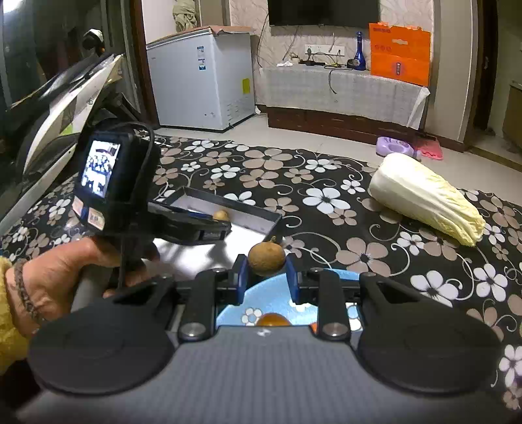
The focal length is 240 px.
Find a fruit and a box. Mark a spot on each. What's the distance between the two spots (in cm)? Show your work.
Fruit: pixel (267, 255), depth ≈ 13.6 cm
Box: pixel (399, 49), depth ≈ 112.8 cm
Offset in the image plane ≈ 129.6 cm
Depth offset = 112.8 − 13.6 = 99.2 cm
Straight-line distance = √(offset in the image plane² + depth offset²) = √(129.6² + 99.2²) = 163.2 cm
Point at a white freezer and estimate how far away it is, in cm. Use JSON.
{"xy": [200, 71], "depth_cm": 165.5}
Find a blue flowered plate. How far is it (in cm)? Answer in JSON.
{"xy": [270, 295], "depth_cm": 22.7}
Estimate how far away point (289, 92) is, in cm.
168.8
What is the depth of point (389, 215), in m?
0.343
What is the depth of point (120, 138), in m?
0.159
